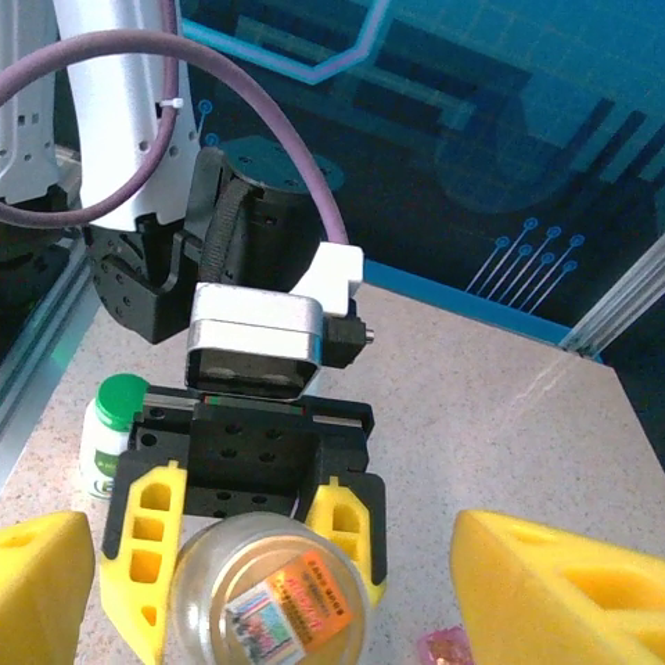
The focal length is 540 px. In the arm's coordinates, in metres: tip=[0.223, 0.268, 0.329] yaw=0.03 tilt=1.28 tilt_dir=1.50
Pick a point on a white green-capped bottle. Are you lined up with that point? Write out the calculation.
White green-capped bottle: at (114, 432)
Spot straight below the gripper: (206, 626)
Error right in the picture ≈ -0.031 m
Error up in the picture ≈ 0.174 m
Picture right, in the arm's axes = (cos(yaw), sin(yaw)) = (cos(0.03), sin(0.03)) = (1.000, 0.030)
Picture up, in the arm's axes = (-sin(yaw), cos(yaw)) = (-0.030, 1.000)
Move = error right · picture right + error up · picture up = -0.031 · (1.000, 0.030) + 0.174 · (-0.030, 1.000) = (-0.036, 0.173) m
Goal = tip + move = (0.223, 0.268) + (-0.036, 0.173) = (0.187, 0.441) m
Distance to move = √((-0.036)² + 0.173²) = 0.177 m
Lined up (within 0.02 m)? 0.177 ≥ 0.02, so no
